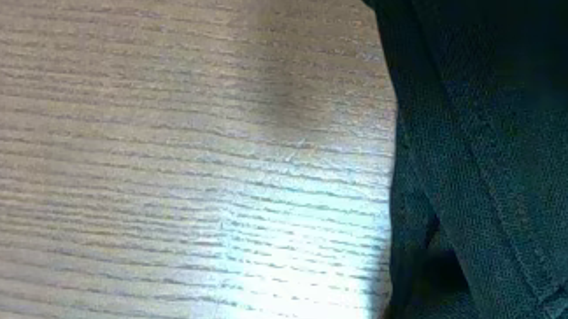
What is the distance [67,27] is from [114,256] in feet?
0.25

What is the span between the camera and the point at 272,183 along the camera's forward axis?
0.19 meters

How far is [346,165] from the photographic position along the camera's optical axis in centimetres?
18.3

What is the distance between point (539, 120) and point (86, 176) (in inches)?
5.64

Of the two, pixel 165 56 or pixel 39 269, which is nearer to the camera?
pixel 165 56

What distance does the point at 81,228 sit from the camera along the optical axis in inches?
8.01

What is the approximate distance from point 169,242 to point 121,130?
40mm

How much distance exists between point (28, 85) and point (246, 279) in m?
0.09

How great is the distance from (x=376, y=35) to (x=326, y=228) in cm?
6.4

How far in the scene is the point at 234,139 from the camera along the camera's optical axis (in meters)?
0.19

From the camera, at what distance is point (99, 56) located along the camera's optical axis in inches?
7.53

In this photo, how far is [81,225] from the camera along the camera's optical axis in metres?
0.20

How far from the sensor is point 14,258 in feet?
0.69

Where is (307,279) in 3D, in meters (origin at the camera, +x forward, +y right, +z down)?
(0.193, 0.008, 0.040)

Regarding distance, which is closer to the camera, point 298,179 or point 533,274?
point 533,274

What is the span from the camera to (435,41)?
132mm

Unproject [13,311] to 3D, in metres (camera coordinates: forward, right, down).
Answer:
(0.214, -0.092, 0.053)

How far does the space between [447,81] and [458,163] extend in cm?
2.0

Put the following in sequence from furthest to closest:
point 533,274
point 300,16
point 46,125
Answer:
point 46,125 > point 300,16 > point 533,274

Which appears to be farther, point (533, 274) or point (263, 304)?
point (263, 304)

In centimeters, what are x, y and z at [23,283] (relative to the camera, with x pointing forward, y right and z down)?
(21.1, -8.7, 4.2)

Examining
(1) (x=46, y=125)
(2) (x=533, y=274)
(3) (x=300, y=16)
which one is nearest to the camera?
(2) (x=533, y=274)

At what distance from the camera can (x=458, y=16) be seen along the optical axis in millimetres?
131
